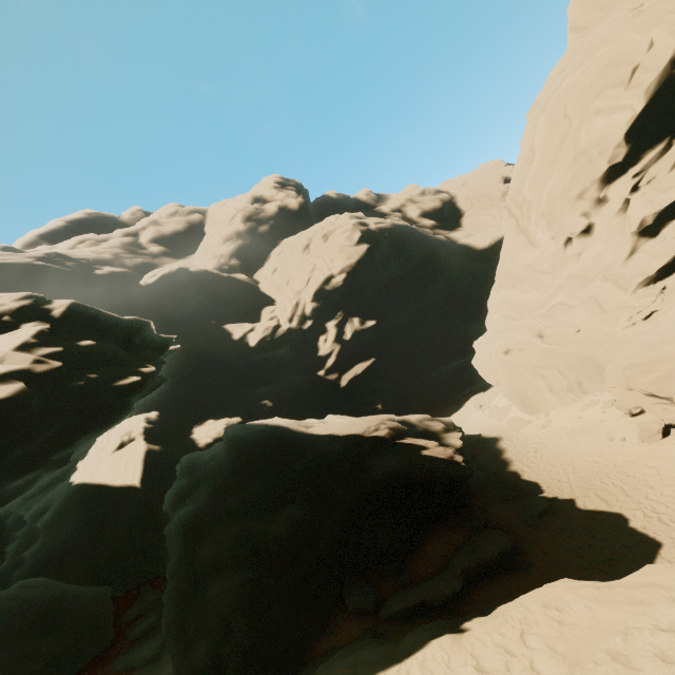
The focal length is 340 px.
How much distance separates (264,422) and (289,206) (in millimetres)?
67426

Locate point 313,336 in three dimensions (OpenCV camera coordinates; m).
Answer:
(-4.06, -0.09, 57.81)

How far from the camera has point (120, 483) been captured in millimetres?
32938

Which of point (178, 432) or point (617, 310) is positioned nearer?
point (617, 310)

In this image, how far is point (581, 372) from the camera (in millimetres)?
23406

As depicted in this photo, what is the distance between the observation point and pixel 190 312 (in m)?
63.5

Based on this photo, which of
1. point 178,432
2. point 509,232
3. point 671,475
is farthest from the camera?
point 178,432

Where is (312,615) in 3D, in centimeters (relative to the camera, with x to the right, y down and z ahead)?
(-111, 1242, 1508)

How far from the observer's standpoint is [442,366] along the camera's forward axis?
58.4 meters

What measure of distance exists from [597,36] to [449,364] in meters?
44.5

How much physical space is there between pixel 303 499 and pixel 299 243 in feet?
178

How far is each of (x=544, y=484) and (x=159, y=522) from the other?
1282 inches

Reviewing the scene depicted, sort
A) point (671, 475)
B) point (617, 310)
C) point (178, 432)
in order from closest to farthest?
point (671, 475) → point (617, 310) → point (178, 432)

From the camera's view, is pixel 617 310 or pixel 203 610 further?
pixel 617 310

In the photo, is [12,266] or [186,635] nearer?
[186,635]

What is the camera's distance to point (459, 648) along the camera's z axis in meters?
6.30

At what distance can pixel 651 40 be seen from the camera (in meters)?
18.3

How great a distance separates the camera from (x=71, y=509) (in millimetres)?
31734

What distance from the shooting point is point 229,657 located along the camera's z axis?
13562mm

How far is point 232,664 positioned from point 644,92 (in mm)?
33793

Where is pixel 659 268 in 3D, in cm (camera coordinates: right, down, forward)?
(1926, -413, 2017)

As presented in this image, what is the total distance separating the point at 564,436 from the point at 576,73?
23.7 m

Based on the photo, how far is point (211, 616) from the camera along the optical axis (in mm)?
14789
